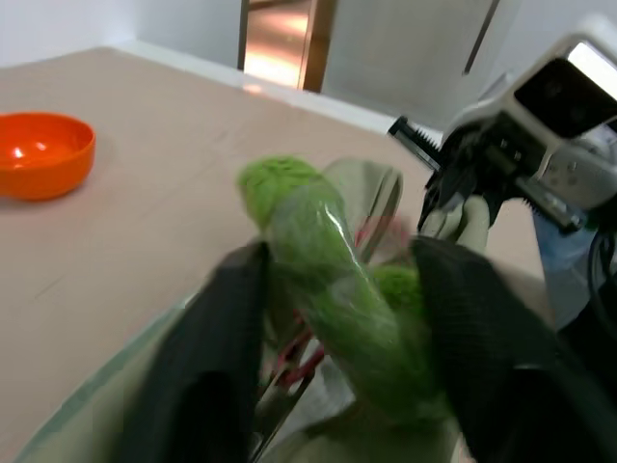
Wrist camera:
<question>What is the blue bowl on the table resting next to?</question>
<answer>The bowl on the table is orange, not blue.</answer>
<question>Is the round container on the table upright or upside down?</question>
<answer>Upright</answer>
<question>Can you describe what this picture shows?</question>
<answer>Blurry dark gripper fingers are around a fuzzy green object above a pale cloth bag on a beige table, with an orange bowl to the left and another robot gripper to the right.</answer>
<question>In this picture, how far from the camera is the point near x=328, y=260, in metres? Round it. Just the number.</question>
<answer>0.08</answer>
